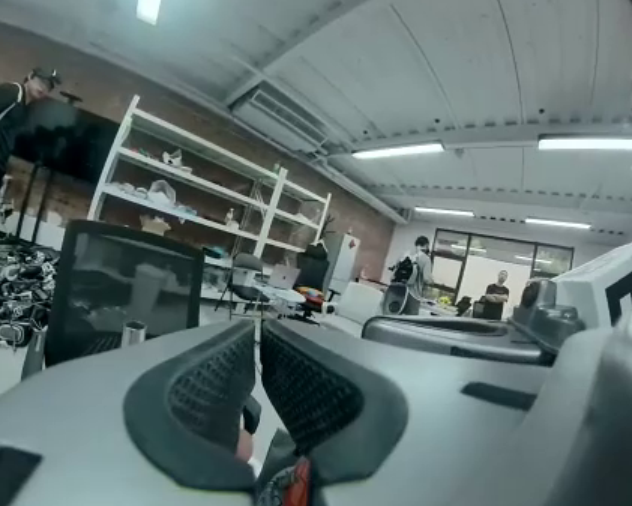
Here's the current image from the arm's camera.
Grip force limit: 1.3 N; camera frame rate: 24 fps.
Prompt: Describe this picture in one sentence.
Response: A tilted wide-angle view past a gripper's two dark textured fingers shows a workshop or office with white shelves, chairs, ceiling lights and a few people standing around.

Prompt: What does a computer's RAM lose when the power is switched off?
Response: The data stored in it

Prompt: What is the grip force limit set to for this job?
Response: The grip force limit is 1.3 N.

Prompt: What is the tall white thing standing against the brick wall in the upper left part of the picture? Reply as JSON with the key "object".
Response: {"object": "shelving unit"}

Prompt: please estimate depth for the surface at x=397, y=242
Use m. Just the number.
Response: 7.02

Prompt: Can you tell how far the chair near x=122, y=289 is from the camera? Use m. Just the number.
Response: 0.56

